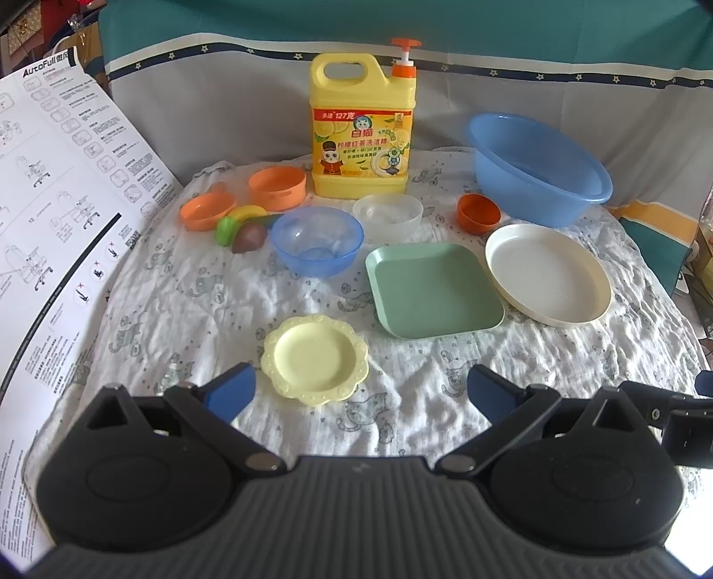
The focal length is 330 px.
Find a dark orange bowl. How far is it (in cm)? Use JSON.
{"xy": [478, 213], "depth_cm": 46.5}
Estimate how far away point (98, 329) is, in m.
0.35
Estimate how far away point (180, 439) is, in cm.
6.1
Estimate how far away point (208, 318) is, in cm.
34.1
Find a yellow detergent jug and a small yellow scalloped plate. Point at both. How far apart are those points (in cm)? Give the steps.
Yellow detergent jug: pixel (363, 129), depth ~ 43.2 cm
Small yellow scalloped plate: pixel (315, 359), depth ~ 30.6 cm
Offset in the image plane ~ 29.4 cm
Depth offset = 43.2 - 30.6 = 12.6 cm
Distance = sqrt(offset in the image plane**2 + depth offset**2) = sqrt(29.4**2 + 12.6**2) = 32.0 cm
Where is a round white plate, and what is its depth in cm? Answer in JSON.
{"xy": [547, 274], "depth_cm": 39.8}
